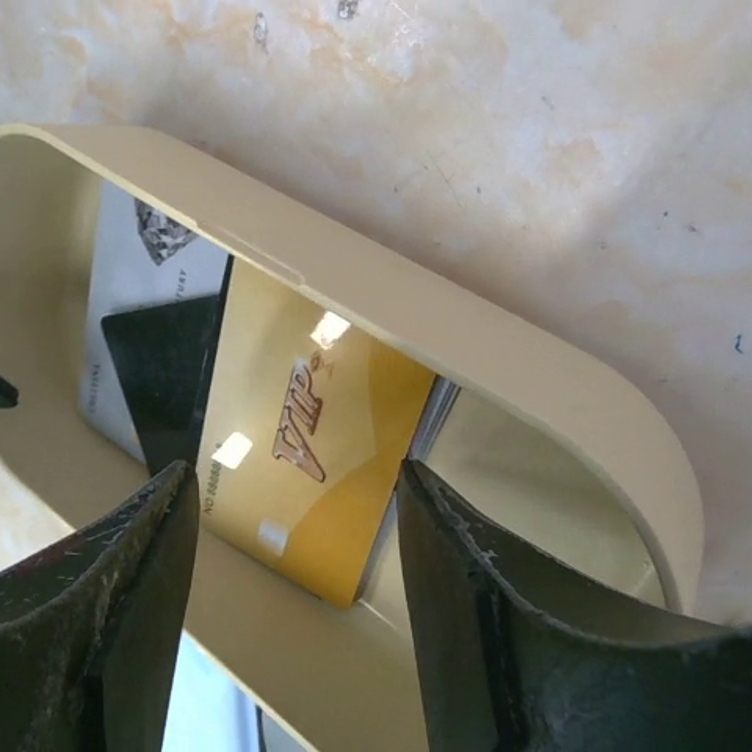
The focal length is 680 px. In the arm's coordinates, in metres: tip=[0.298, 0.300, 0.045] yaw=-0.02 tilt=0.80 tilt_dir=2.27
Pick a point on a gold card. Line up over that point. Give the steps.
Gold card: pixel (317, 392)
Going straight down, the gripper lands at: (332, 452)
Gap right in the picture ≈ -0.004 m
Gap up in the picture ≈ 0.014 m
Picture right, in the arm's axes = (cos(yaw), sin(yaw)) = (cos(-0.02), sin(-0.02)) = (1.000, -0.020)
Picture up, in the arm's axes = (-sin(yaw), cos(yaw)) = (0.020, 1.000)
Move = gap right · picture right + gap up · picture up = -0.004 · (1.000, -0.020) + 0.014 · (0.020, 1.000) = (-0.004, 0.014) m
Goal = tip + move = (0.298, 0.300) + (-0.004, 0.014) = (0.294, 0.314) m
Distance to move = √((-0.004)² + 0.014²) = 0.015 m
Lined up before the move (within 0.02 m)? 0.015 < 0.02, so yes
